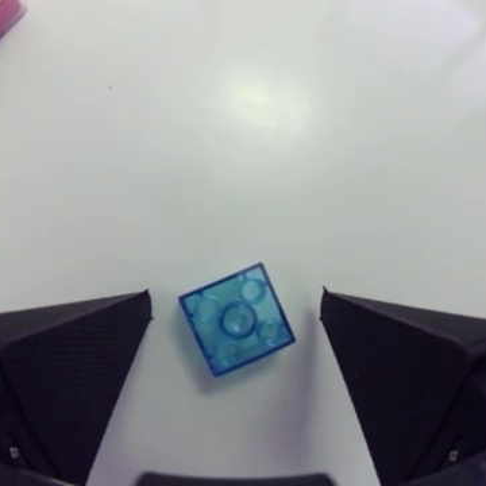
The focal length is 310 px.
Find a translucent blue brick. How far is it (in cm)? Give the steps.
Location: (236, 320)
Edge pixels: (195, 338), (278, 302)
Span in the image = √((278 - 195)² + (338 - 302)²) = 90 px
Real span ≈ 3.1 cm
Distance = focal length · real span / span in the image = 310 · 3.1 / 90 = 10.7 cm
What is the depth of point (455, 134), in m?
0.151
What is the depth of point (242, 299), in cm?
10.1
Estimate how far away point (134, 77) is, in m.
0.136
